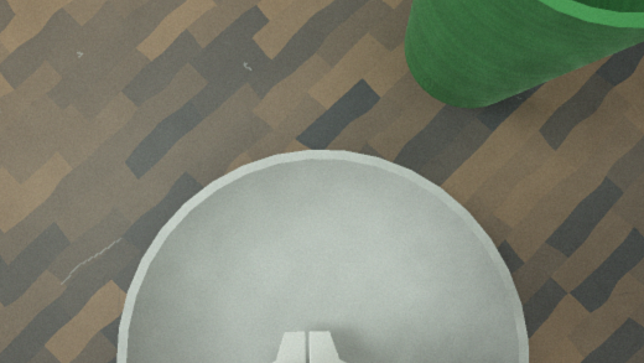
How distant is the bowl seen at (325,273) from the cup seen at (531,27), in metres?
0.102 m.

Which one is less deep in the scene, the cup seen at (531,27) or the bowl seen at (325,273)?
The cup.

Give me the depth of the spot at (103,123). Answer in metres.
0.175 m.

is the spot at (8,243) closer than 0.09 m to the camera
No.

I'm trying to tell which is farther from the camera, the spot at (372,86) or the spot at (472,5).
The spot at (372,86).

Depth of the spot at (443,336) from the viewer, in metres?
0.163 m.

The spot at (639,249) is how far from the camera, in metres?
0.177 m.

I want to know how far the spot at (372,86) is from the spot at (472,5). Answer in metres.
0.073 m.

